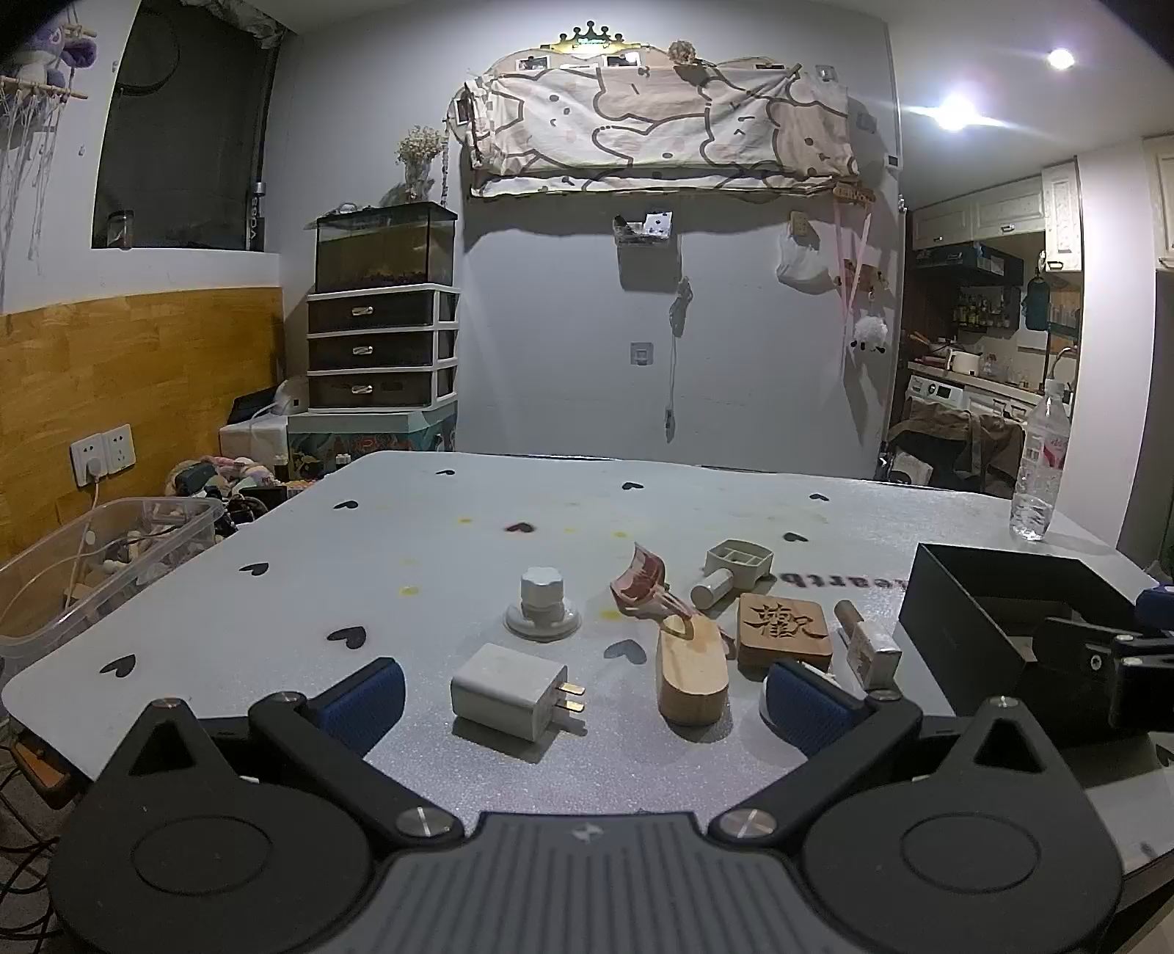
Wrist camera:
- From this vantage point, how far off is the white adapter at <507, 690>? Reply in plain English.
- The camera sees the white adapter at <507, 690> at a depth of 0.278 metres.
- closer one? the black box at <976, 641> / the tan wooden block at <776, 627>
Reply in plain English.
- Comparing the black box at <976, 641> and the tan wooden block at <776, 627>, the smaller distance from the camera belongs to the black box.
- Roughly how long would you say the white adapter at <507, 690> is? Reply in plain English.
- The actual length of the white adapter at <507, 690> is close to 0.074 metres.
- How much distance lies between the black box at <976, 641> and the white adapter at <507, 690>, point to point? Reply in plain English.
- As the crow flies, the black box at <976, 641> to the white adapter at <507, 690> is 0.288 metres.
